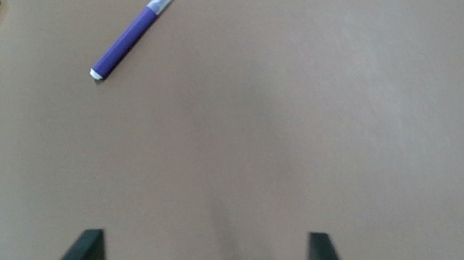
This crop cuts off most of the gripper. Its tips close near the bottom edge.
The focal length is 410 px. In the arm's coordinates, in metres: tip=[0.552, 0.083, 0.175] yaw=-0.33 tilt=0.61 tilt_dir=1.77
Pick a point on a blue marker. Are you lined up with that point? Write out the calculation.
Blue marker: pixel (160, 2)
Spot straight below the gripper: (300, 258)
Offset right in the image ≈ -0.135 m
Offset up in the image ≈ 0.268 m
Image right, in the arm's axes = (cos(yaw), sin(yaw)) = (cos(-0.33), sin(-0.33)) = (0.946, -0.324)
Image up, in the arm's axes = (-sin(yaw), cos(yaw)) = (0.324, 0.946)
Move = offset right × image right + offset up × image up = -0.135 × (0.946, -0.324) + 0.268 × (0.324, 0.946) = (-0.041, 0.297) m
Target = tip + move = (0.552, 0.083) + (-0.041, 0.297) = (0.511, 0.380) m
Length of the move = √((-0.041)² + 0.297²) = 0.300 m
Lined up (within 0.02 m)? 0.300 ≥ 0.02, so no
